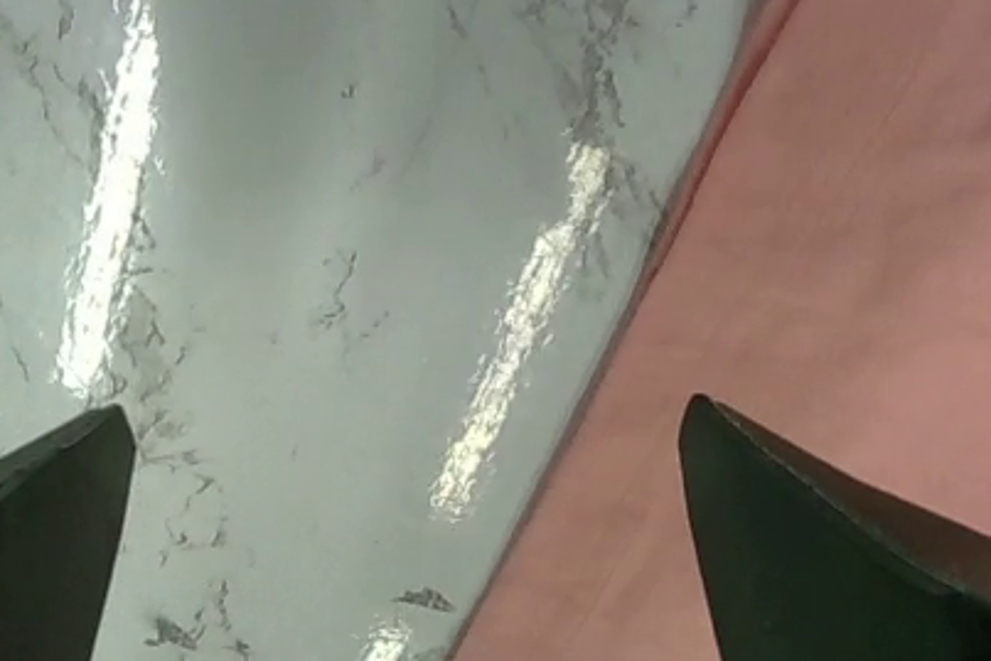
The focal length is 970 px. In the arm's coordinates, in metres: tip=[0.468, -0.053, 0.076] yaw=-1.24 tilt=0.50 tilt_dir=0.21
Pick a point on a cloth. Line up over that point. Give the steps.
Cloth: at (920, 273)
Where the gripper would land: (386, 298)
Gap right in the picture ≈ 0.114 m
Gap up in the picture ≈ 0.003 m
Picture right, in the arm's axes = (cos(yaw), sin(yaw)) = (cos(-1.24), sin(-1.24)) = (0.325, -0.946)
Picture up, in the arm's axes = (-sin(yaw), cos(yaw)) = (0.946, 0.325)
Move = gap right × picture right + gap up × picture up = 0.114 × (0.325, -0.946) + 0.003 × (0.946, 0.325) = (0.040, -0.107) m
Target = tip + move = (0.468, -0.053) + (0.040, -0.107) = (0.508, -0.160) m
Distance to move = √(0.040² + (-0.107)²) = 0.114 m
Lined up to begin with (within 0.02 m)? 0.114 ≥ 0.02, so no
